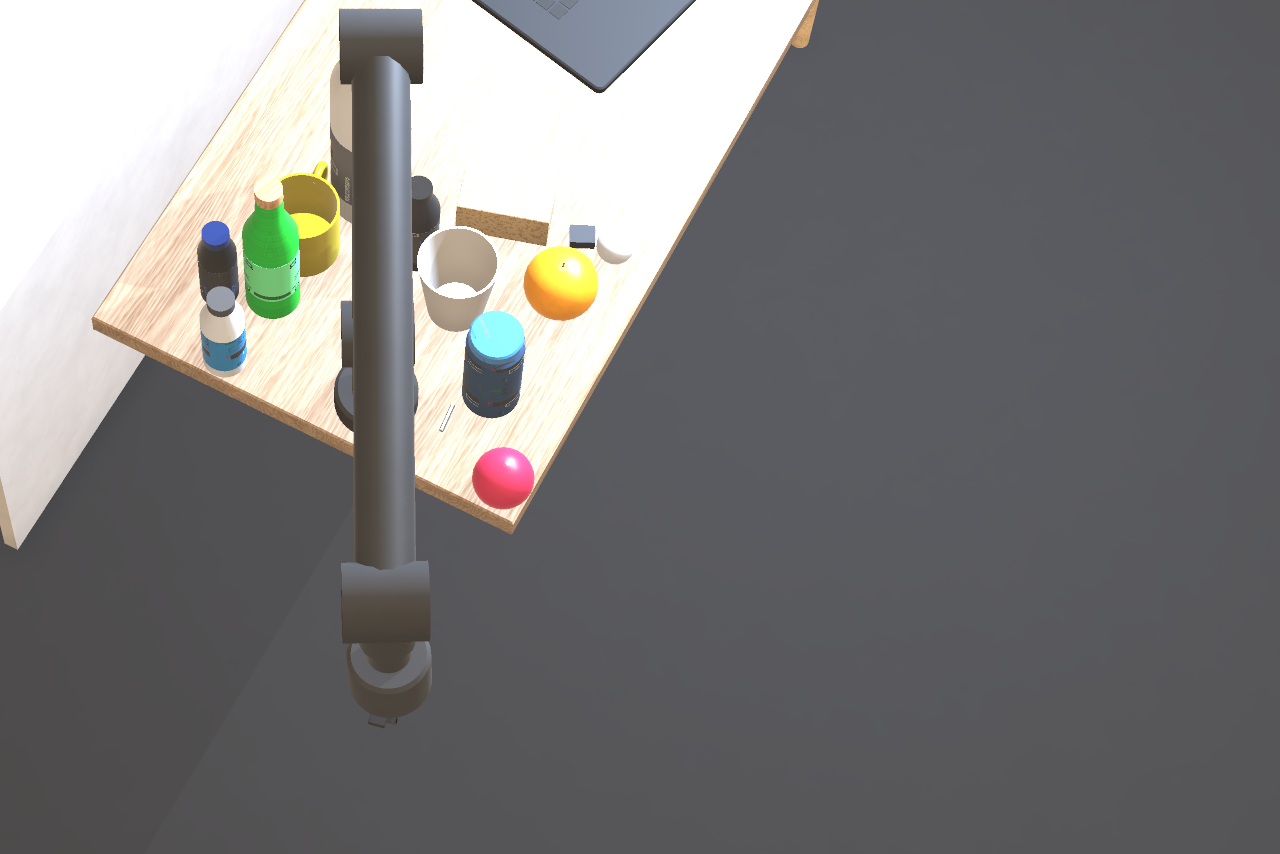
**Question:** Based on this photo, what's the distance between the jar @ (493,364) and the bottle @ (271,253)? [m] Just the number.
**Answer:** 0.26

**Question:** I'd like to know the distance between the block @ (582,236) and the surface at (625,353). [m] Just the number.
**Answer:** 0.87

**Question:** Please determine whether the surface at (625,353) is closer to the camera than the jar @ (493,364). Return a boolean.
**Answer:** false

**Question:** distance from camera to the block @ (582,236)? [m] Just the number.
**Answer:** 3.41

**Question:** How far does the surface at (257,77) sit from the surface at (553,19)? [m] Just the number.
**Answer:** 0.35

**Question:** closer to camera: the surface at (823,104) or the bottle @ (271,253)?
**Answer:** bottle @ (271,253)

**Question:** How far from the camera would you say the surface at (547,298) is? [m] Just the number.
**Answer:** 3.32

**Question:** So how far away from us is the surface at (508,187) in this picture? [m] Just the number.
**Answer:** 3.38

